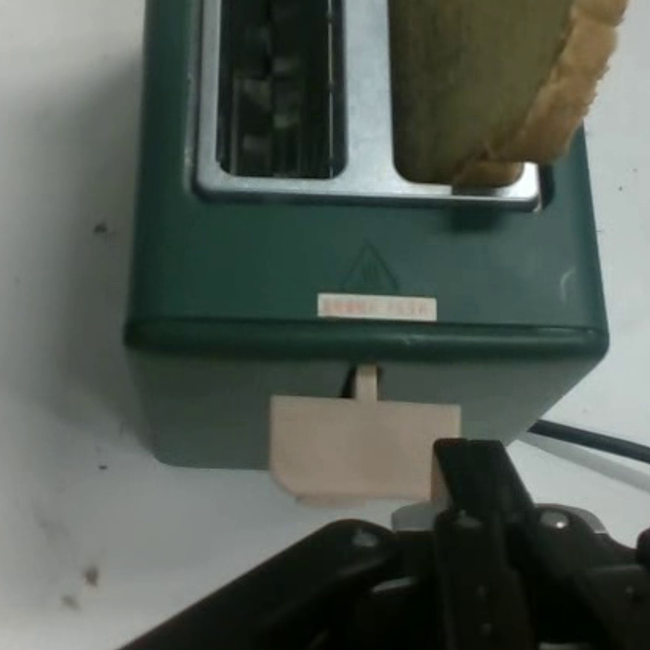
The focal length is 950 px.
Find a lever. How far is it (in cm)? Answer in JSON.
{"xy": [351, 447], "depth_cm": 24.2}
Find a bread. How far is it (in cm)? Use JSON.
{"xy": [500, 51], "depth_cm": 23.0}
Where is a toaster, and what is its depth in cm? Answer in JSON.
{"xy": [360, 259], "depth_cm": 24.6}
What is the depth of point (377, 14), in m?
0.269
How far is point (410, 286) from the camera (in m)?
0.245
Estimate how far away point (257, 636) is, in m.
0.113
